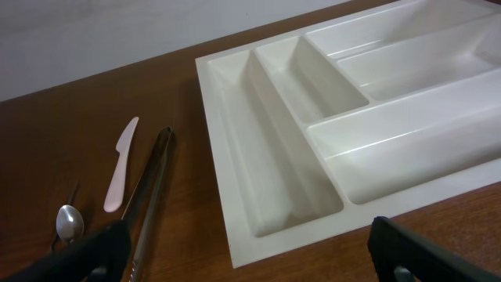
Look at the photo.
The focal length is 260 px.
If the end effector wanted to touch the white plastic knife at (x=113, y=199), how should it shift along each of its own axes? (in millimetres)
159 millimetres to the left, 117 millimetres down, 162 millimetres forward

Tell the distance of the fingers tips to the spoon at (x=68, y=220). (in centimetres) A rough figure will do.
25 centimetres

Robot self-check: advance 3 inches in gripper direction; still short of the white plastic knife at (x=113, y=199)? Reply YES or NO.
YES

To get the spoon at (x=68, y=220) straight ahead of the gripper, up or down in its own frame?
down

